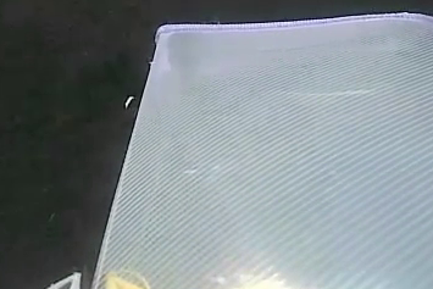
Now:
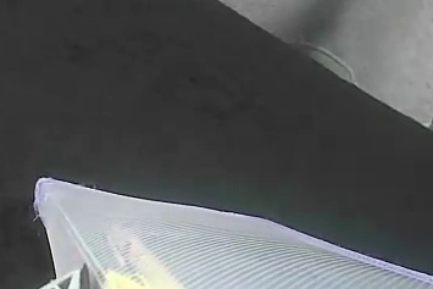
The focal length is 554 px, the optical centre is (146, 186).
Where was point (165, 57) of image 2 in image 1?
out of view
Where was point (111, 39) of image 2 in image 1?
out of view
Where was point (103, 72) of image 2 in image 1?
out of view
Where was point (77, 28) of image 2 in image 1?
out of view
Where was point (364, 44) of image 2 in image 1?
out of view
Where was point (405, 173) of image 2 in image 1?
out of view
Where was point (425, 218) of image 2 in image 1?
out of view
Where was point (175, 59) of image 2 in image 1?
out of view
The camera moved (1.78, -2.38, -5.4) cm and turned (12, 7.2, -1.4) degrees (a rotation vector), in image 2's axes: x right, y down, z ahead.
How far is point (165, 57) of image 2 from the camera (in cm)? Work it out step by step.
In image 1: out of view, so can't triangulate
Depth ≈ 37.7 cm
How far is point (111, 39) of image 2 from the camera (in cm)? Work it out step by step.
In image 1: out of view, so can't triangulate
Depth ≈ 37.6 cm
